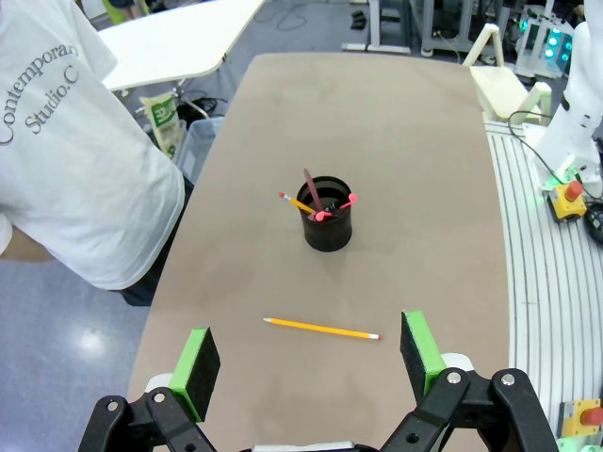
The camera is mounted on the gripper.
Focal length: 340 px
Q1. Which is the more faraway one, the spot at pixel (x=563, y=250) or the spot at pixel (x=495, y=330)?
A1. The spot at pixel (x=563, y=250) is deeper.

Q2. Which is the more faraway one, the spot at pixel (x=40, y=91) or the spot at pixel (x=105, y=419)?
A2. The spot at pixel (x=40, y=91) is deeper.

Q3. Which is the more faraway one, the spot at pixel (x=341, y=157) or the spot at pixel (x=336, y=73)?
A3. The spot at pixel (x=336, y=73) is deeper.

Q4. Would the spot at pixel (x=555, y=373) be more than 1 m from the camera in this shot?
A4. no

